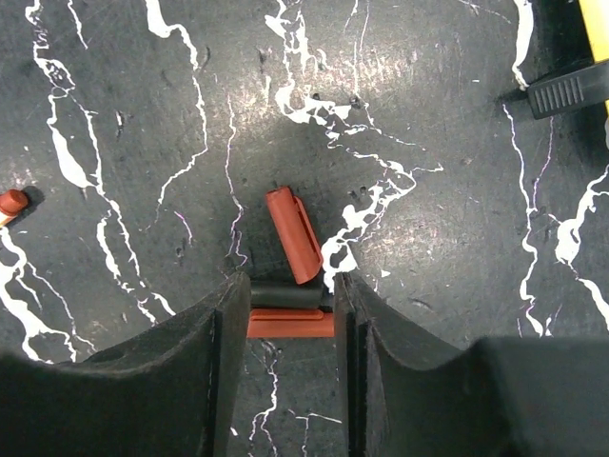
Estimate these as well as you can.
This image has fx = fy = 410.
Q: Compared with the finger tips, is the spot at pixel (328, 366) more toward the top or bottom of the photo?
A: Bottom.
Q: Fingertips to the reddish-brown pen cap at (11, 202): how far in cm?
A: About 12.4 centimetres.
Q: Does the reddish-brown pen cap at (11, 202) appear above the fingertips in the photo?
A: Yes.
